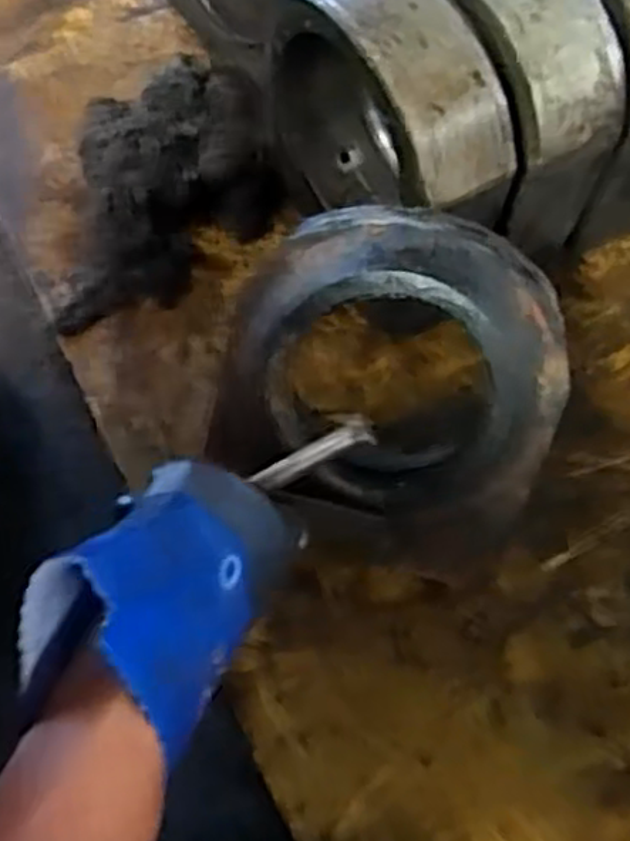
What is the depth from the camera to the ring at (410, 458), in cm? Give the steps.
Edges: (219, 371), (570, 371)
Physical span across the view ≈ 23.1 cm
Apparent span = 570 − 219 = 351 px
Focal length ≈ 950 px
Distance from the camera = focal length × physical span ÷ apparent span = 950 × 23.1 ÷ 351 = 62.5 cm
